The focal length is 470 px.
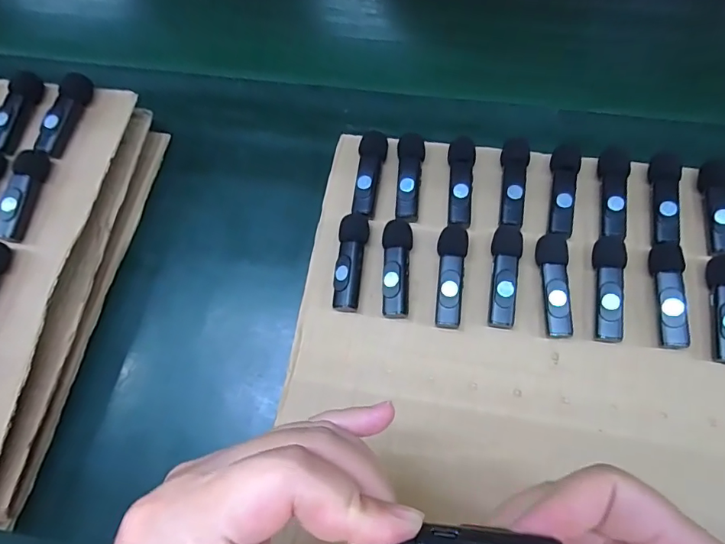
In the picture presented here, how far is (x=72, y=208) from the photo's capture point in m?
0.332

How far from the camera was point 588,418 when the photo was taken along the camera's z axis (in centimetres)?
26.3

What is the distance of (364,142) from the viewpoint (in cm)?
33.1

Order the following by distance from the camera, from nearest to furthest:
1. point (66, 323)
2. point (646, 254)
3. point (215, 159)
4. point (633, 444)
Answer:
point (633, 444) < point (646, 254) < point (66, 323) < point (215, 159)

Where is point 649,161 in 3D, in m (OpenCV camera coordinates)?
(0.195, -0.075, 0.303)

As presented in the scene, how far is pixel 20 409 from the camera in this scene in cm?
30.0

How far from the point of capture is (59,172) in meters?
0.346

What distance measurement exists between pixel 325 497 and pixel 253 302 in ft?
0.777

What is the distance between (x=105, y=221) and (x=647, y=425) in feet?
1.247

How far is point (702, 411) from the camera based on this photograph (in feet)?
0.842

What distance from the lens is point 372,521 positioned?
0.135 metres

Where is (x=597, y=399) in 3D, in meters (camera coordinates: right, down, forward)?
(0.139, 0.075, 0.265)

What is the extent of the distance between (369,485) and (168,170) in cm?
32.0

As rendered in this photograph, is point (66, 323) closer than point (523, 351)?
No

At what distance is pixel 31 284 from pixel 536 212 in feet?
1.092

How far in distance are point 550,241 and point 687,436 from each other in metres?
0.135

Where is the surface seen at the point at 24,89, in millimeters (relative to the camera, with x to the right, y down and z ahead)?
(-243, -132, 355)

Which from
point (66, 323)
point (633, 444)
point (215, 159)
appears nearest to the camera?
point (633, 444)

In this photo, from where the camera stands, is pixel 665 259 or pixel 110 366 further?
pixel 110 366

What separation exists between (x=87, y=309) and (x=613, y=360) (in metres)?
0.351

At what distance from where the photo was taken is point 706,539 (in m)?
0.143

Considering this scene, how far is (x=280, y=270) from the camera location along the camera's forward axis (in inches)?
13.98

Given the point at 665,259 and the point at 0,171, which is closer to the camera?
the point at 665,259
